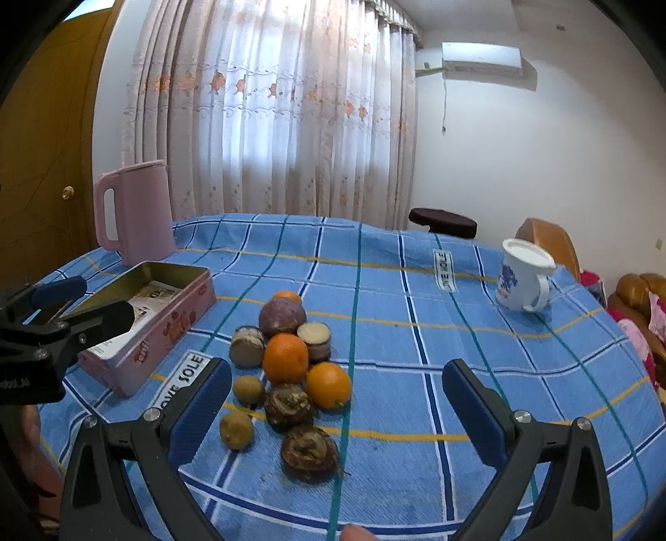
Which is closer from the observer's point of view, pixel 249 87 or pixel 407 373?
pixel 407 373

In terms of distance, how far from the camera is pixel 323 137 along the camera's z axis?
142.5cm

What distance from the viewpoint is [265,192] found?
1304mm

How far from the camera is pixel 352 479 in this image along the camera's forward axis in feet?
0.45

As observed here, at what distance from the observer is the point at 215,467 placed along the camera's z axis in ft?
0.43

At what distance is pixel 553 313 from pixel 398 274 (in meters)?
0.29

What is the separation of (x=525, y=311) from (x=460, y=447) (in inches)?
11.76

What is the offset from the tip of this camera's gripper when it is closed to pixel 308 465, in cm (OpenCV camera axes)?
(-1.8, 7.6, 0.3)

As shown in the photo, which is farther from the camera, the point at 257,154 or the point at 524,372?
the point at 257,154

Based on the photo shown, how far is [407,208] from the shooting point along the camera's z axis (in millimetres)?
2440

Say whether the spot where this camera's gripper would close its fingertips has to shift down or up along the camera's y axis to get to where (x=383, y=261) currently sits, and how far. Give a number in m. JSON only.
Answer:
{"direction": "up", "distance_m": 0.080}

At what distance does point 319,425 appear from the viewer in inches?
7.06

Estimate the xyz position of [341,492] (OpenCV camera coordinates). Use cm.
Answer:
(0.4, 13.6, 12.9)

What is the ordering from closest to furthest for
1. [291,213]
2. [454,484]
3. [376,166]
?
[454,484]
[291,213]
[376,166]

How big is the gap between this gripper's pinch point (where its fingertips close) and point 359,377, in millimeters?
113

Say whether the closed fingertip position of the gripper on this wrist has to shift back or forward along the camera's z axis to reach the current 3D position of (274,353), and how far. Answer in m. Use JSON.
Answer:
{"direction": "forward", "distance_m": 0.071}

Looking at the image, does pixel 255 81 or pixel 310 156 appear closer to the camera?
pixel 255 81

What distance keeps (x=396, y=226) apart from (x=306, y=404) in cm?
244.9

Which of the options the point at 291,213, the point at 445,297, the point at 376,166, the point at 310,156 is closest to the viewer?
the point at 445,297

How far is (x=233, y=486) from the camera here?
0.400 ft

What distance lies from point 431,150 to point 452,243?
2.28 m

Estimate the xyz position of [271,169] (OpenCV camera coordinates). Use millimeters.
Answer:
(-352, -639, 1261)

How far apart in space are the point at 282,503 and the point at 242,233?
1.599 feet

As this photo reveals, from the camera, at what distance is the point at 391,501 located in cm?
12.1

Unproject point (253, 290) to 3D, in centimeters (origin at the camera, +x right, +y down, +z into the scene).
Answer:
(-11.9, 0.6, 35.9)

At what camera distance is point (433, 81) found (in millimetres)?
1837

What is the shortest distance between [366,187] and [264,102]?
1166 millimetres
